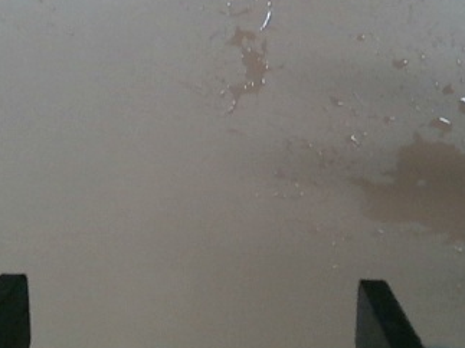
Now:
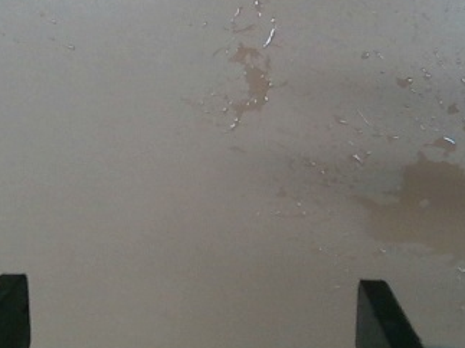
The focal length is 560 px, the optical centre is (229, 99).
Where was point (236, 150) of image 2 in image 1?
[234, 132]
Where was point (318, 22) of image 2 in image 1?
[314, 5]
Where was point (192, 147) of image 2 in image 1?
[190, 130]
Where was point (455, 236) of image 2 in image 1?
[451, 216]
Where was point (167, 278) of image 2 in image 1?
[168, 259]
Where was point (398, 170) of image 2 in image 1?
[394, 151]
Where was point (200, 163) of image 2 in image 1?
[199, 145]
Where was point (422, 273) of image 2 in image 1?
[419, 253]
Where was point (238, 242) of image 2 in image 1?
[237, 223]
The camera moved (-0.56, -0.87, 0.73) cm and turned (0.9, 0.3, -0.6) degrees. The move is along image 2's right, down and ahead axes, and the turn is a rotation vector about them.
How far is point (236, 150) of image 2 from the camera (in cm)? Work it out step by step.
In image 1: (234, 132)
Lens distortion: small
With the camera's turn undone = (234, 132) rotated by (-0.9, -0.3, 0.6) degrees = (231, 141)
Parallax in y = 141 - 150 = -9 px, too small to triangulate
Depth ≈ 58.0 cm
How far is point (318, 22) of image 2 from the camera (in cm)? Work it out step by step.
In image 1: (314, 5)
Lens distortion: small
With the camera's turn undone = (314, 5) rotated by (-0.9, -0.3, 0.6) degrees = (312, 15)
Parallax in y = 15 - 22 = -7 px, too small to triangulate
Depth ≈ 55.9 cm
